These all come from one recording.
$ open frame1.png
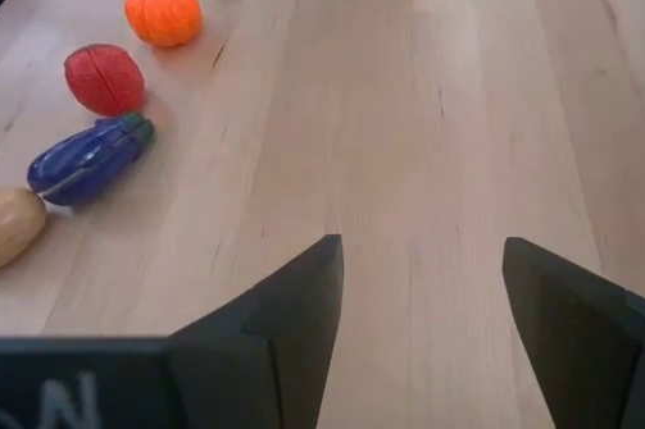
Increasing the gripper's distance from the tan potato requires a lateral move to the right.
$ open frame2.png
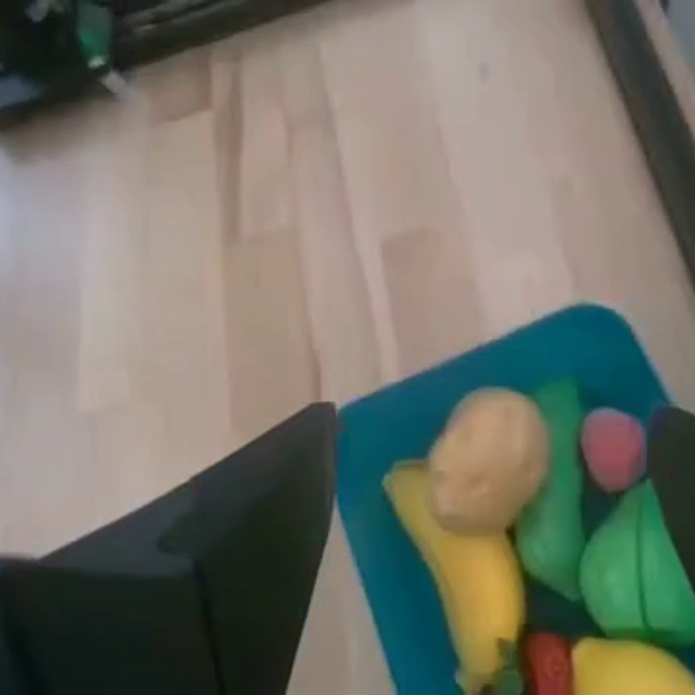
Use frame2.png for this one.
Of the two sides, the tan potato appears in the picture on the right.
